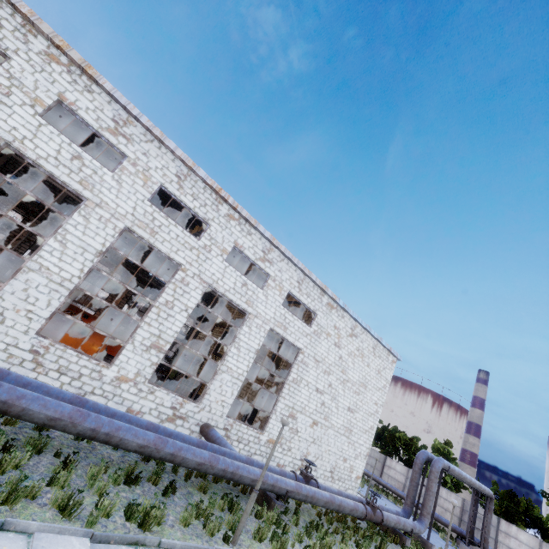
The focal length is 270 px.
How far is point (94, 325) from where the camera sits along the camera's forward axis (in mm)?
22391

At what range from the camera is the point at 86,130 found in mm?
14875

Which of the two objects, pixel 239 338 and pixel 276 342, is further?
pixel 276 342

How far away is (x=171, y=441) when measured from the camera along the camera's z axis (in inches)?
329

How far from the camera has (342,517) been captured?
13.9m

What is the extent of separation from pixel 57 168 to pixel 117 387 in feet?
29.1

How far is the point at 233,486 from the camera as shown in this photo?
11.2 m

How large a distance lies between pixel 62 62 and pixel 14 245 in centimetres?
1860

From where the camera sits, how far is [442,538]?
2398 cm

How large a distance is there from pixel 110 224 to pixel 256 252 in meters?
7.13

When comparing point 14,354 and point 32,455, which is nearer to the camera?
point 32,455

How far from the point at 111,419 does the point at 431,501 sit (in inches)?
795

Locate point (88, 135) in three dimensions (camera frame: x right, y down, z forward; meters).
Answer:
(-10.16, -7.58, 15.02)

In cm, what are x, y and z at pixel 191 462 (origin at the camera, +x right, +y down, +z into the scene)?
(-257, 584, 851)

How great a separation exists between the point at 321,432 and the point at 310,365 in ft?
15.0

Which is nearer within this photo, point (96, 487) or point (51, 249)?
point (96, 487)

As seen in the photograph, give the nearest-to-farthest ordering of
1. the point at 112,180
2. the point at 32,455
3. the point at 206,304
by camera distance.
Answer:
the point at 32,455, the point at 112,180, the point at 206,304

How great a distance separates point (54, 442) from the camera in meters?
7.72

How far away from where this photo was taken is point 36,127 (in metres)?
10.0

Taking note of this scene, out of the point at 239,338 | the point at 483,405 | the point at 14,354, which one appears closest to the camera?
the point at 14,354

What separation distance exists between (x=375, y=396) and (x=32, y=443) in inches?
825

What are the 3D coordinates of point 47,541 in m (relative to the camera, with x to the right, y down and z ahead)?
(-3.87, 4.56, 4.69)

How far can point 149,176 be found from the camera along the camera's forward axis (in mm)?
12281
